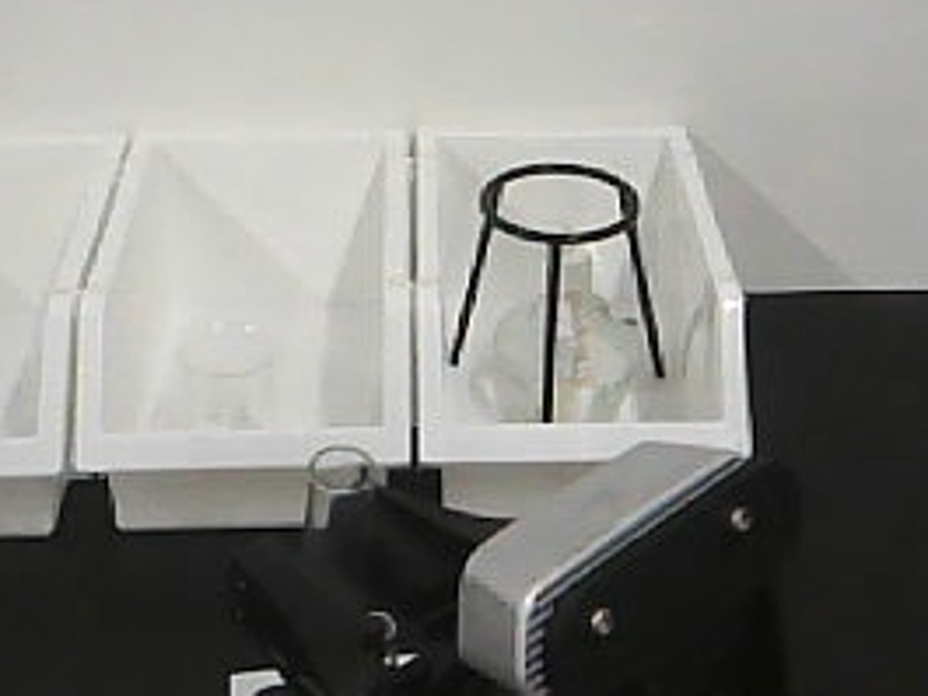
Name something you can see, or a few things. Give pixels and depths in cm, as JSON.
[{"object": "glass conical flask", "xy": [597, 368], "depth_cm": 90.5}, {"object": "black wire tripod stand", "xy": [625, 225], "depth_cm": 98.8}, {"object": "small glass beaker", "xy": [229, 365], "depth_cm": 94.5}]
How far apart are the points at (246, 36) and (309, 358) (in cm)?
18.3
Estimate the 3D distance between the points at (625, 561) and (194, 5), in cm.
65.5
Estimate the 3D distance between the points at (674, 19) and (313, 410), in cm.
29.2
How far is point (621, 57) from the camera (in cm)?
96.7
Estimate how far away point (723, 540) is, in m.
0.355
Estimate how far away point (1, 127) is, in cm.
96.3
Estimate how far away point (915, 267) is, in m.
1.026
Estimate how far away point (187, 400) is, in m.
0.917
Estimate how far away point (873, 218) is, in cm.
101.1
